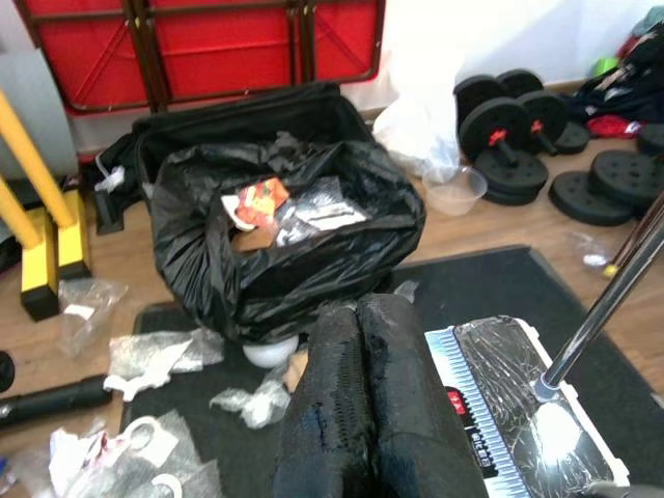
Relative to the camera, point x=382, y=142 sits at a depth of 1.21 meters.
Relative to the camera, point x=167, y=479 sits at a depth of 0.62 meters.
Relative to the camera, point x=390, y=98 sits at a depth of 1.33 meters.
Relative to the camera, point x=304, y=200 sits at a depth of 0.90 meters.
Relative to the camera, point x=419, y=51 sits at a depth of 1.28 meters.
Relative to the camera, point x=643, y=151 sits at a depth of 1.33 meters.
